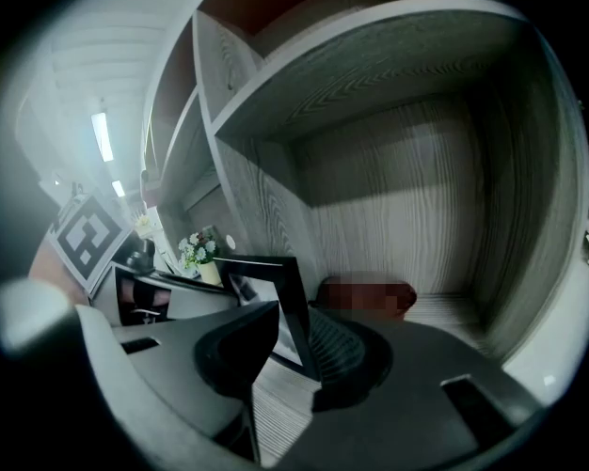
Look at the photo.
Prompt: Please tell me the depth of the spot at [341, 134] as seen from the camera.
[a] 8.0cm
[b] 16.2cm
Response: b

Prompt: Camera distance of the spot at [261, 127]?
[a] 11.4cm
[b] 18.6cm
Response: a

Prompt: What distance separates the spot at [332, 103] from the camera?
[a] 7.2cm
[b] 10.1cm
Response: b

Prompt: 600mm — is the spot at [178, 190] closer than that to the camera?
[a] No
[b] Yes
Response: b

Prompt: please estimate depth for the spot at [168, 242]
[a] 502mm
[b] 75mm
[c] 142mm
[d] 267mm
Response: a

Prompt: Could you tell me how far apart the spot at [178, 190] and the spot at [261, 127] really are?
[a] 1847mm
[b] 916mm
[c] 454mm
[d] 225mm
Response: c

